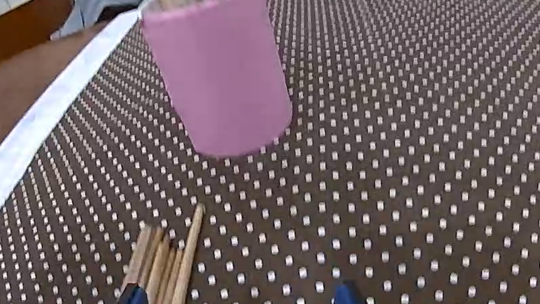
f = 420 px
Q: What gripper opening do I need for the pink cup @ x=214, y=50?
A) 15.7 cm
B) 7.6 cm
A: B
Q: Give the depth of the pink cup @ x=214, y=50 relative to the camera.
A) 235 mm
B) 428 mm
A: A
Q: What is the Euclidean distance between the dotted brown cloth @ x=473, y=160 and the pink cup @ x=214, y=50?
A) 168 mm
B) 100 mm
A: A
